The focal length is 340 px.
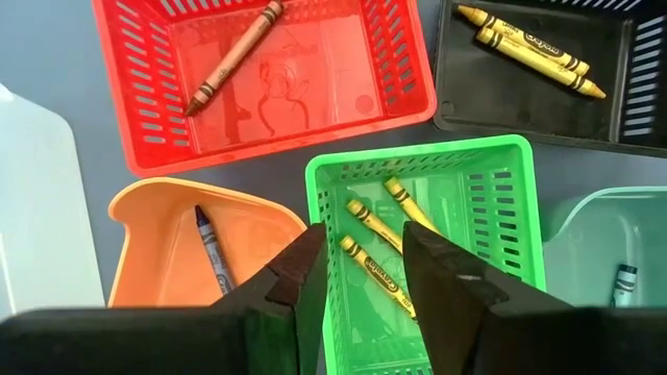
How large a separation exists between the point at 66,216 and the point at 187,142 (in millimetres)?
78

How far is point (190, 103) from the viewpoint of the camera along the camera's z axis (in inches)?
8.19

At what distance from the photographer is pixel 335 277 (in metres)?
0.20

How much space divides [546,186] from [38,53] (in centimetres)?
34.0

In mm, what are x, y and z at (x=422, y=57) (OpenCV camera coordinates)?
(44, -62, 163)

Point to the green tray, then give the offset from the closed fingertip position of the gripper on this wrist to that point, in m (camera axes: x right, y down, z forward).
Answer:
[438, 208], offset (0.059, -0.003, 0.111)

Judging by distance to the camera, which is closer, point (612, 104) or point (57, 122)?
point (57, 122)

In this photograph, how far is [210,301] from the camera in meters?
0.21

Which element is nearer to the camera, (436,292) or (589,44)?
(436,292)

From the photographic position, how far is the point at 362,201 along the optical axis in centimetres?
21.9

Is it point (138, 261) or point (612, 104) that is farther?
point (612, 104)

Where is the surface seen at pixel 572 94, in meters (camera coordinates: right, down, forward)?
(0.159, -0.060, 0.221)

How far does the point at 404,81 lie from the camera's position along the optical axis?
183 mm

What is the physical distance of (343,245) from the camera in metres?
0.21

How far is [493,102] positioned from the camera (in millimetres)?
220

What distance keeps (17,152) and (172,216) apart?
0.257ft

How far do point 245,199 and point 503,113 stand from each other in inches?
6.79

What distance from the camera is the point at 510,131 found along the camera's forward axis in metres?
0.22
